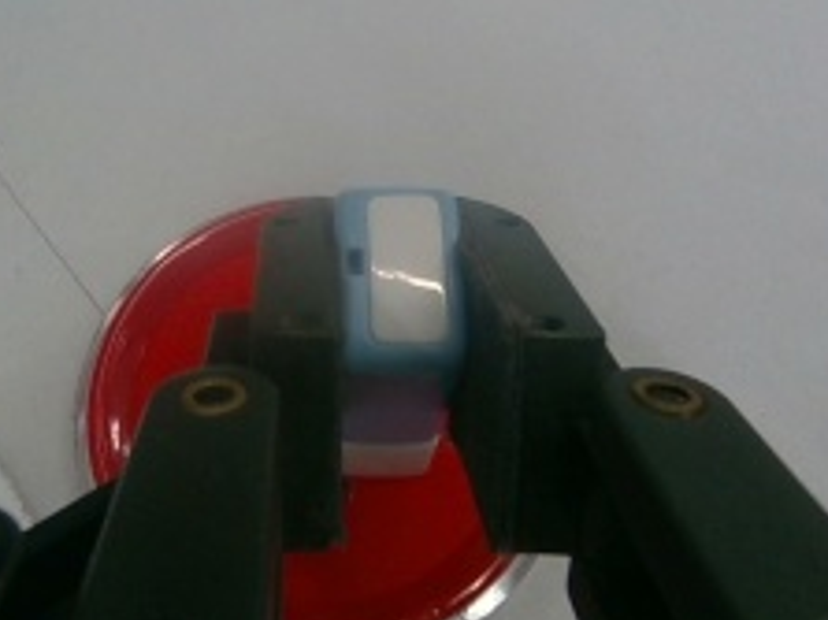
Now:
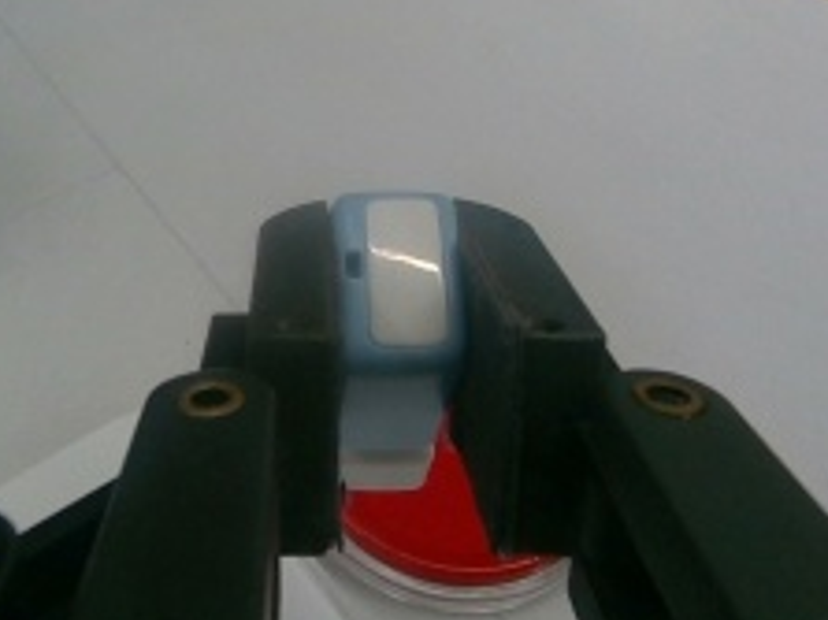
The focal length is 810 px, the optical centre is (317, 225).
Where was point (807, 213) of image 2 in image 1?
[812, 56]
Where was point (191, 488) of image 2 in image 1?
on the gripper
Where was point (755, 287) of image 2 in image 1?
[745, 161]
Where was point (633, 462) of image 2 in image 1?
on the gripper
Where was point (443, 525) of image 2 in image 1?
hidden
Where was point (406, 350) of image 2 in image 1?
moved
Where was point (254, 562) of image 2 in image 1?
on the gripper
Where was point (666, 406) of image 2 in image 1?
on the gripper
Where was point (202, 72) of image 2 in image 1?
out of view
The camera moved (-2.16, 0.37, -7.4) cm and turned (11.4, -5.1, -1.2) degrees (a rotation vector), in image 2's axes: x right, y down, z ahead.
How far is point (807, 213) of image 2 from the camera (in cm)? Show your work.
Same point in image 1: (812, 56)
Lens distortion: small
With the camera's turn undone = (812, 56) rotated by (-11.4, 5.1, 1.2) degrees = (907, 226)
Shift in x = 907 - 807 = 100 px
Pixels from centre = 907 - 317 = 590 px
Depth = (focal length * move right - pixels from centre * move ahead) / shift = (810 * (-2.16) - 590 * (-7.4)) / 100 = (-1749.6 - (-4366)) / 100 = 2616.4 / 100 = 26.2 cm
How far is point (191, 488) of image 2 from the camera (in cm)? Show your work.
Same point in image 1: it moves with the camera, so can't triangulate
Depth by eye: about 5.9 cm
